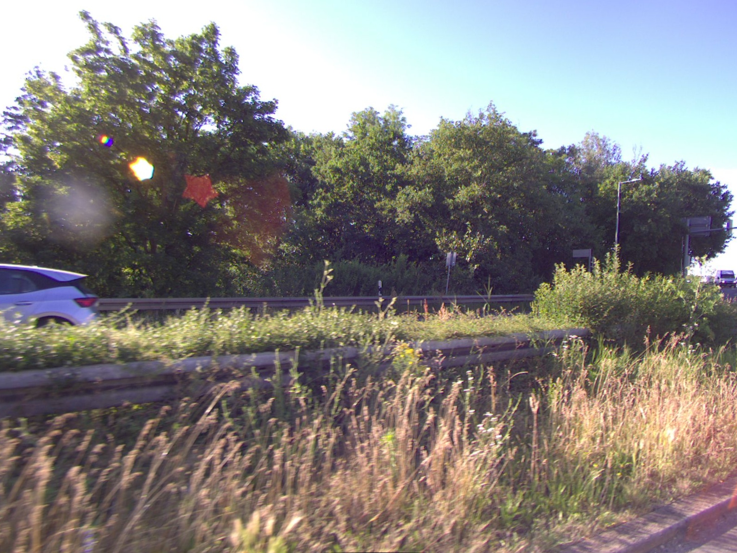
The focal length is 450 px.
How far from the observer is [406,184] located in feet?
82.6

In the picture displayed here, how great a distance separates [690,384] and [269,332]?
4.68m

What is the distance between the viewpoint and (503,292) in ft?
71.5

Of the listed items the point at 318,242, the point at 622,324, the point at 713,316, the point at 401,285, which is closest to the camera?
the point at 622,324

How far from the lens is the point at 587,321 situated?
593cm

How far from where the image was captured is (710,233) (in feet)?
145

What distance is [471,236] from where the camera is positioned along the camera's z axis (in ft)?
70.5

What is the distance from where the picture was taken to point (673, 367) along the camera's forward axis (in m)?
4.87

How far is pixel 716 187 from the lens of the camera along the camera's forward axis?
50843 mm

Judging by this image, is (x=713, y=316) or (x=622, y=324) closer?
(x=622, y=324)

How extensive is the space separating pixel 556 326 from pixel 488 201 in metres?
18.0

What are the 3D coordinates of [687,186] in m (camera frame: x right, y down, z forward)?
(30.52, -8.22, 42.58)

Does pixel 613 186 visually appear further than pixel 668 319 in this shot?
Yes

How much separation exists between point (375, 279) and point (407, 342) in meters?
15.2

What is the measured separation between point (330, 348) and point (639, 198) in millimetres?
38058

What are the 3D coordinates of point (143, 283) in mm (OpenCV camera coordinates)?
(-4073, 118, 8313)

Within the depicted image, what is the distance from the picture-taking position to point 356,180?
2834cm

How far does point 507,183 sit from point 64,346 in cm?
2345

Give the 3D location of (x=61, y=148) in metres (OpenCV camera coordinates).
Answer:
(-8.73, -3.50, 13.16)

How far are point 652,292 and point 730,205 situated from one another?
58.4 meters

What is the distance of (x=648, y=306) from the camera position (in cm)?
643

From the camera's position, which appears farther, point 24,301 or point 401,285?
point 401,285

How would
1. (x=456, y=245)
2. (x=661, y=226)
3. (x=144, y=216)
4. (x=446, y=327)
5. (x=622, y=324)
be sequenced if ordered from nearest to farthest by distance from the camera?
(x=446, y=327) < (x=622, y=324) < (x=144, y=216) < (x=456, y=245) < (x=661, y=226)
